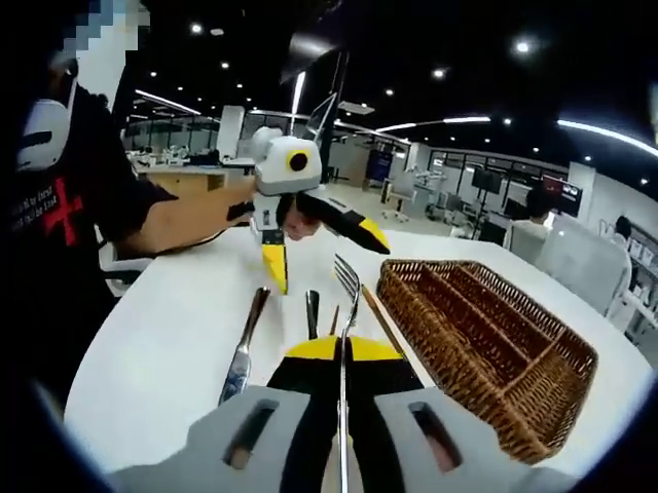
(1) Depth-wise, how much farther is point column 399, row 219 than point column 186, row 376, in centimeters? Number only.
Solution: 409.7
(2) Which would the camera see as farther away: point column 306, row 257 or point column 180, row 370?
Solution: point column 306, row 257
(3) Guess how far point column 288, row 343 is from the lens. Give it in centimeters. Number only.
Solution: 20.7
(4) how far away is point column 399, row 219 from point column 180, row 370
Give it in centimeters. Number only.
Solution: 433.4
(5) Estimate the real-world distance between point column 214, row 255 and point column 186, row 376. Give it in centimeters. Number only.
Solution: 24.5
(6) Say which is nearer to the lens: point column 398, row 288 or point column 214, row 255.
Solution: point column 398, row 288
